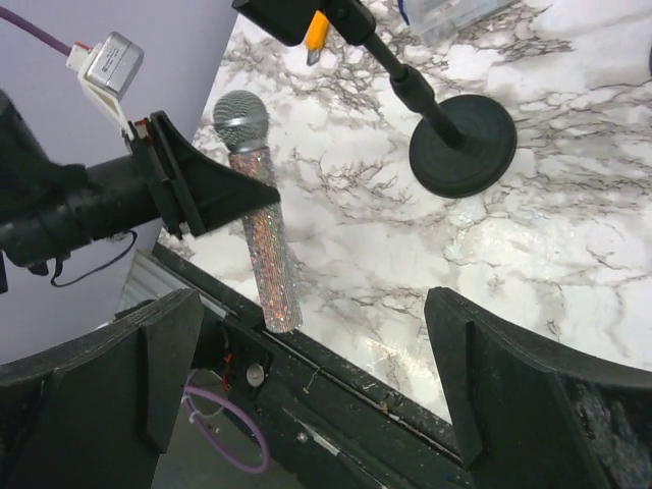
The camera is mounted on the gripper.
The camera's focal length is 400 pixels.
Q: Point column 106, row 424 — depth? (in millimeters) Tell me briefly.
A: Point column 106, row 424 appears at a camera distance of 86mm.
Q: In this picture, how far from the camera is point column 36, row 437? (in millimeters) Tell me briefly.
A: In this image, the depth of point column 36, row 437 is roughly 66mm.
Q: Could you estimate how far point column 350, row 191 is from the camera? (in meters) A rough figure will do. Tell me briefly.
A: Looking through the camera, point column 350, row 191 is about 0.50m away.
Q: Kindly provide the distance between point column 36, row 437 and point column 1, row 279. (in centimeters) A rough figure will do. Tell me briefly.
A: The direct distance between point column 36, row 437 and point column 1, row 279 works out to 29cm.
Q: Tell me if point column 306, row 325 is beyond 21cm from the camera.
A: Yes.
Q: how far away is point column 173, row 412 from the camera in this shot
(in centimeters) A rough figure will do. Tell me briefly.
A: Relative to the camera, point column 173, row 412 sits at a depth of 12cm.
